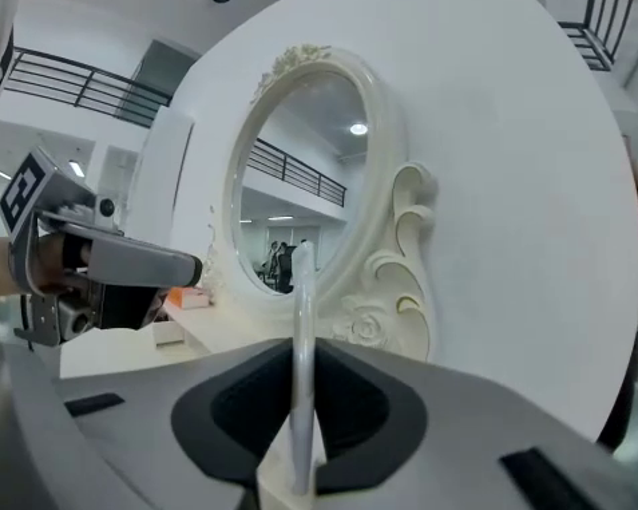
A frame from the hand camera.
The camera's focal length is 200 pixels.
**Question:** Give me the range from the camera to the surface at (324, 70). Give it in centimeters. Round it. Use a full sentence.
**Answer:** The camera is separated from the surface at (324, 70) by 35 centimeters.

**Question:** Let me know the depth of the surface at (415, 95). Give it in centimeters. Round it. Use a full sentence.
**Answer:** The camera sees the surface at (415, 95) at a depth of 25 centimeters.

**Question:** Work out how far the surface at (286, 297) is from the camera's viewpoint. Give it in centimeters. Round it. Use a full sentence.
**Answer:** The distance between the lens and the surface at (286, 297) is 37 centimeters.

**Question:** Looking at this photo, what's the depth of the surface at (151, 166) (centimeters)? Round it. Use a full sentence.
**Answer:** The distance between the lens and the surface at (151, 166) is 91 centimeters.

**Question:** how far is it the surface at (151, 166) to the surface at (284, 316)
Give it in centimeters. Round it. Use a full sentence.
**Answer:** The actual distance between the surface at (151, 166) and the surface at (284, 316) is close to 124 centimeters.

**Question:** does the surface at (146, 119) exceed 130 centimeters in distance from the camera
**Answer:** yes

